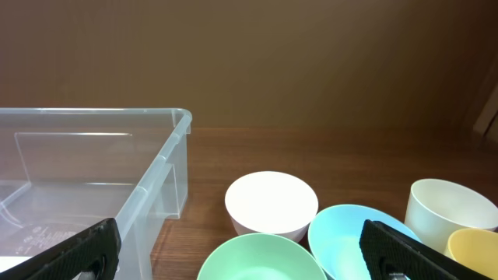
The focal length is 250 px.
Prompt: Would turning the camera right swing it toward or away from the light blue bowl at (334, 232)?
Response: Toward

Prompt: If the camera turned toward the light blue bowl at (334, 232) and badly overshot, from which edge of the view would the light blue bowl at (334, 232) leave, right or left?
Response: Left

